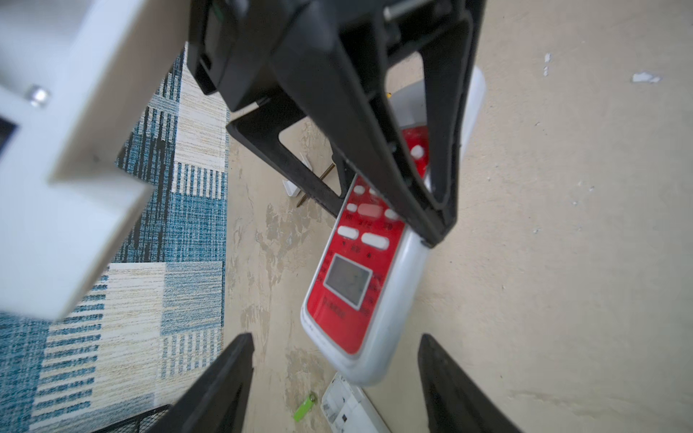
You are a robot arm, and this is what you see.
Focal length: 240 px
Query: Tell me the distance from the viewpoint to the surface at x=487, y=271.
Result: About 182 mm from the camera.
Query: How much greater is the camera distance to the surface at x=79, y=332 than to the surface at x=447, y=125?
Result: About 306 mm.
Query: Which of these two is further from the camera: the surface at x=109, y=326, the surface at x=220, y=73?
Result: The surface at x=109, y=326 is more distant.
